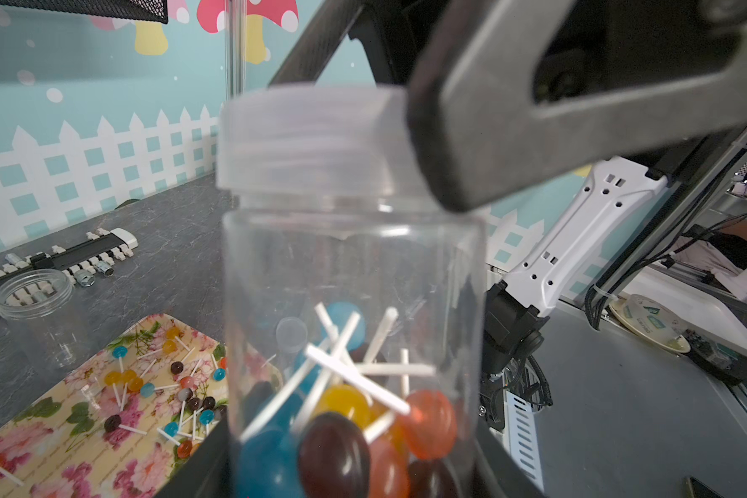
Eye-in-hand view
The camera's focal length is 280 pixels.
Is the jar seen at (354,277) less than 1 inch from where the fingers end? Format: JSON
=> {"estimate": false}
